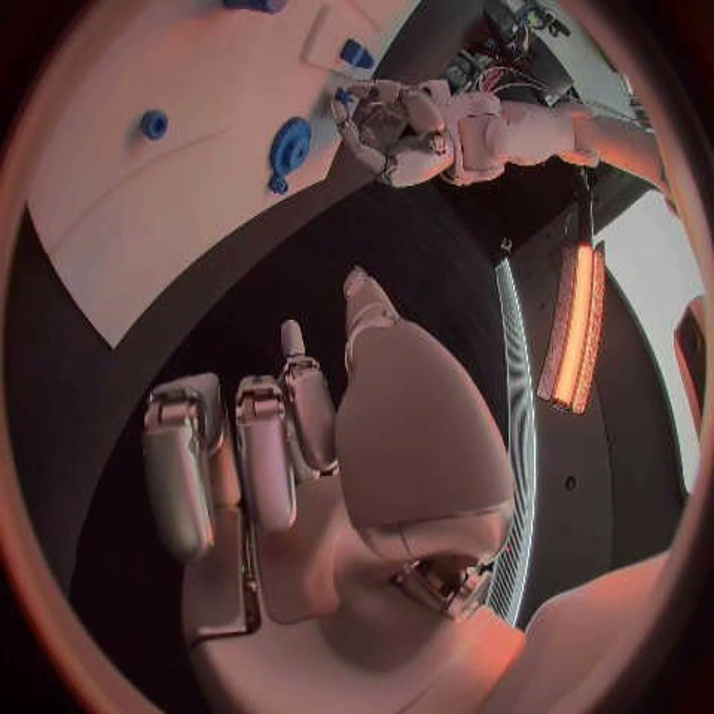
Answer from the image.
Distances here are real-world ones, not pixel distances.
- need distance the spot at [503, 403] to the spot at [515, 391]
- About 24.0 centimetres.
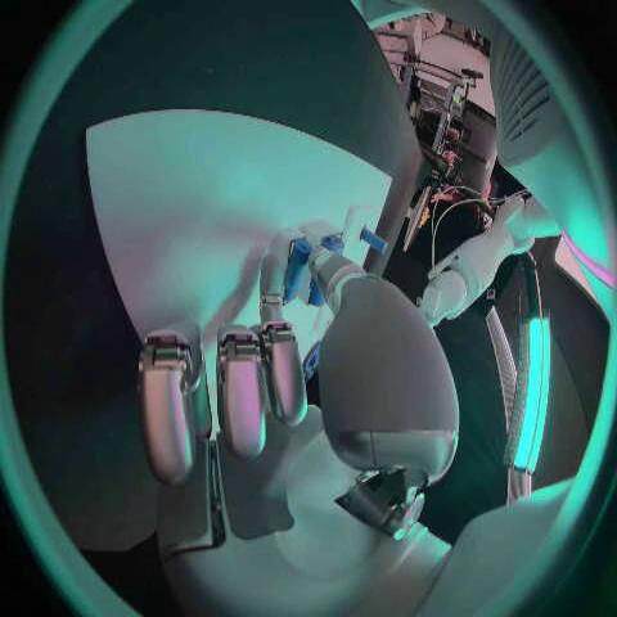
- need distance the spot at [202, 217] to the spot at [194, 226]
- About 0.6 centimetres.
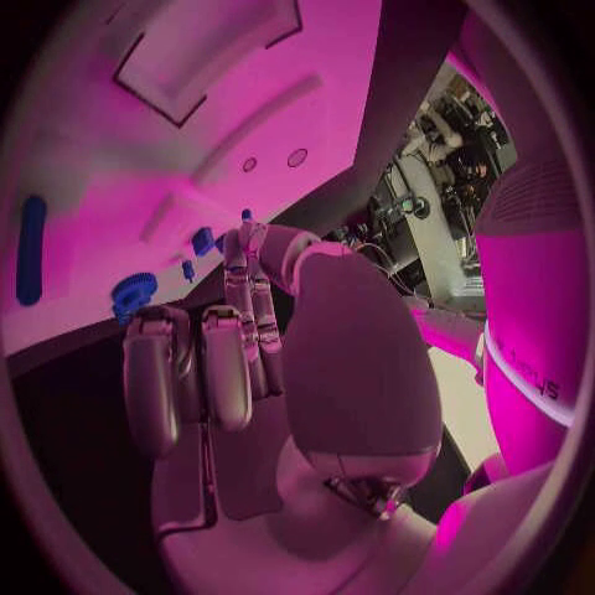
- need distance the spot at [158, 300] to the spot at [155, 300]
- About 1.0 centimetres.
